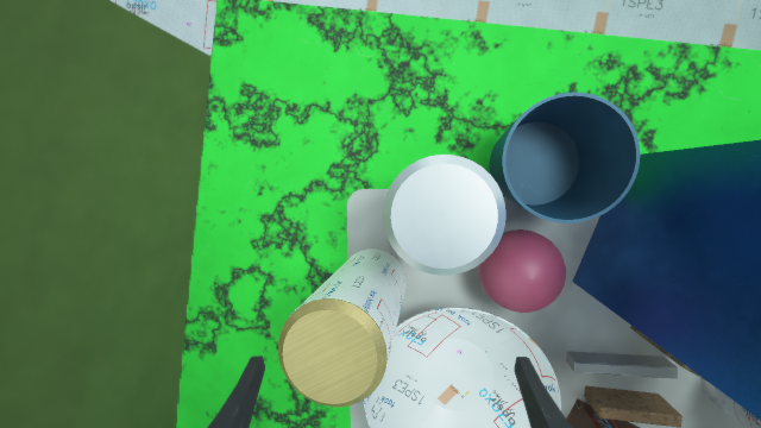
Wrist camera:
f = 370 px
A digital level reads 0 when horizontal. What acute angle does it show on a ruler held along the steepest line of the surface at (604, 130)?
87 deg
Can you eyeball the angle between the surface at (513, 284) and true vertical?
67 deg
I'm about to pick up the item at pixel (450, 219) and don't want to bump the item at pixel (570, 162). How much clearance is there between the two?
0.5 inches
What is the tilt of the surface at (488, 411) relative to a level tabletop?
30 deg
